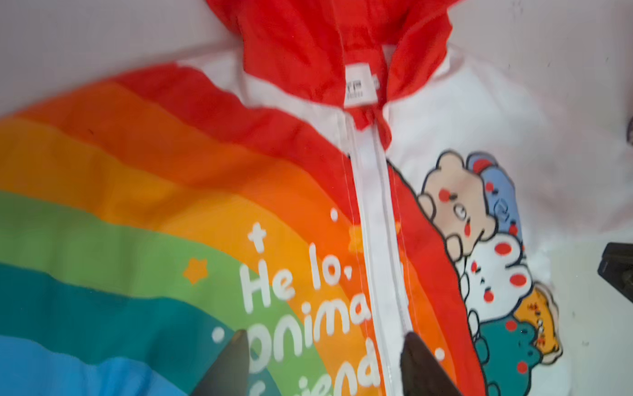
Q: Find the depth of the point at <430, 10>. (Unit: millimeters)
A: about 248 mm
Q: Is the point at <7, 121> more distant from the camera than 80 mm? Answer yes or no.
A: yes
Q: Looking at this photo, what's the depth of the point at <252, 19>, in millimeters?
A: about 207 mm
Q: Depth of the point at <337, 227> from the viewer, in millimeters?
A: about 238 mm
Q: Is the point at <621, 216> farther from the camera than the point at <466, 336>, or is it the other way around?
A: the point at <621, 216>
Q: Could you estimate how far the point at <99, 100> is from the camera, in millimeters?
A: about 184 mm
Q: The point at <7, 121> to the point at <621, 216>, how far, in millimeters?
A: about 591 mm
